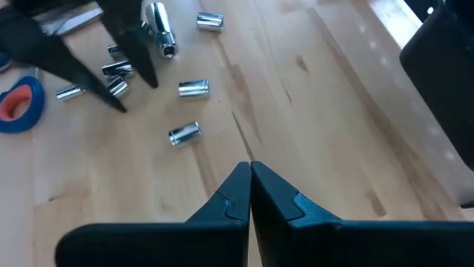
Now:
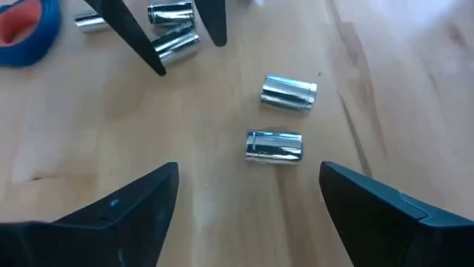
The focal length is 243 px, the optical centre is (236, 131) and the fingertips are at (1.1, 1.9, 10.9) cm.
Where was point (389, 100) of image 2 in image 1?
[263, 112]
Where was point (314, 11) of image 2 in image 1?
[213, 59]
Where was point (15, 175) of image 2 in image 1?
[37, 198]
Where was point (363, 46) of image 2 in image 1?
[245, 79]
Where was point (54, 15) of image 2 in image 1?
[40, 94]
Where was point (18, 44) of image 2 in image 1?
[20, 118]
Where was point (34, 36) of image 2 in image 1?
[29, 110]
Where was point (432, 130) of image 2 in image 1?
[289, 128]
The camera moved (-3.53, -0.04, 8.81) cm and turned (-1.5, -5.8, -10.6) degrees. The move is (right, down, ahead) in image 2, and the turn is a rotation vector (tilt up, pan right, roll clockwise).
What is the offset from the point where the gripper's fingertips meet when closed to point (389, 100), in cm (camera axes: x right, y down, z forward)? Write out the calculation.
In image 1: (263, 112)
Lens distortion: small
With the camera's turn undone = (263, 112) rotated by (1.5, 5.8, 10.6) degrees = (292, 113)
Parallax in x = 292 − 389 = -97 px
Pixels from centre = 292 − 236 = 56 px
Depth = (focal length × move right − pixels from centre × move ahead) ÷ parallax = (243 × (-3.53) − 56 × 8.81) ÷ (-97) = (-857.79 − 493.36) ÷ (-97) = -1351.15 ÷ (-97) = 13.9 cm
Right of the camera ≈ 8.9 cm
Down from the camera ≈ -1.8 cm
From the fingertips = (right, down, depth) − fingertips = (8.9, -1.8, 13.9) − (1.1, 1.9, 10.9) = (7.8, -3.7, 3.0) cm
Between the fingers? no
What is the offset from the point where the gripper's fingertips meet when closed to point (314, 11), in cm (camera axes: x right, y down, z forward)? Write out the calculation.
In image 1: (213, 59)
Lens distortion: small
With the camera's turn undone = (213, 59) rotated by (1.5, 5.8, 10.6) degrees = (252, 51)
Parallax in x = 252 − 314 = -62 px
Pixels from centre = 252 − 236 = 16 px
Depth = (focal length × move right − pixels from centre × move ahead) ÷ parallax = (243 × (-3.53) − 16 × 8.81) ÷ (-62) = (-857.79 − 140.96) ÷ (-62) = -998.75 ÷ (-62) = 16.1 cm
Right of the camera = (x − centre x) × depth ÷ focal length = (314 − 236) × 16.1 ÷ 243 = 5.2 cm
Down from the camera = (y − centre y) × depth ÷ focal length = (11 − 131) × 16.1 ÷ 243 = -8.0 cm
From the fingertips = (right, down, depth) − fingertips = (5.2, -8.0, 16.1) − (1.1, 1.9, 10.9) = (4.1, -9.9, 5.2) cm
Between the fingers? no
